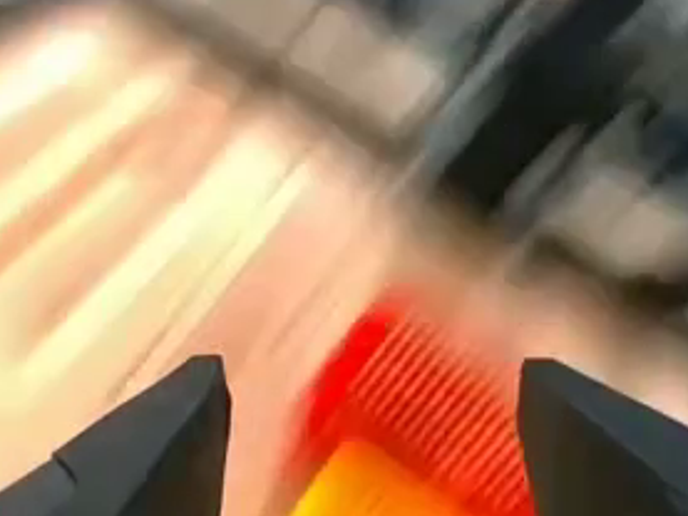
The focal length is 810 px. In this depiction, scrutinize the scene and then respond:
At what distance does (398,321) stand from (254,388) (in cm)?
9.1

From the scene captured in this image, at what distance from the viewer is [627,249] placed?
27.20 inches

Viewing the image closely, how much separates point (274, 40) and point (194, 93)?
12.1 centimetres

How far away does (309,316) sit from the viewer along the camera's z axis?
0.505 metres

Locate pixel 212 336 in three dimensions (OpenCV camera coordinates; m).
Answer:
(-0.076, 0.045, 0.458)

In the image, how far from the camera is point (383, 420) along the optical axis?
45.8 centimetres

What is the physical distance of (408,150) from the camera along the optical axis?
2.229ft

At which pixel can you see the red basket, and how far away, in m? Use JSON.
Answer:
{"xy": [418, 403], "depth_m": 0.464}

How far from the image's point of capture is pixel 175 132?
1.886 ft

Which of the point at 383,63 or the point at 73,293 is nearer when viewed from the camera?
the point at 73,293

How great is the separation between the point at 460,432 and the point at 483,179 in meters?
0.256

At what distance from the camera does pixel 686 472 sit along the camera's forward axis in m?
0.073

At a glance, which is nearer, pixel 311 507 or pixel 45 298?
pixel 311 507

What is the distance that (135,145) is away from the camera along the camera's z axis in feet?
1.788

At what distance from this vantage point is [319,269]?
0.541m

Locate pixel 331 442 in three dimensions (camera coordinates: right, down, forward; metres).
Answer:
(-0.006, 0.089, 0.387)

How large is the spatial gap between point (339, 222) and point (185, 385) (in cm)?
49.8

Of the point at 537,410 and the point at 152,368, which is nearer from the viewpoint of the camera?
the point at 537,410
